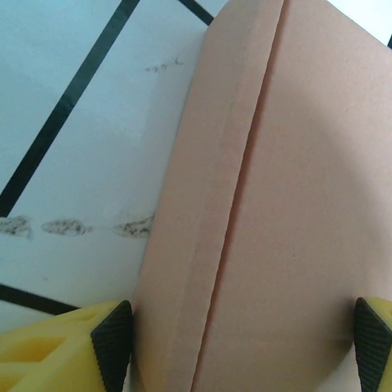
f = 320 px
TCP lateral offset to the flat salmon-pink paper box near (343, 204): Right: 2.8 centimetres
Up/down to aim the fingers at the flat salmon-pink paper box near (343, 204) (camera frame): Up
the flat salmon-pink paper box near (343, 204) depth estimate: 8.8 centimetres
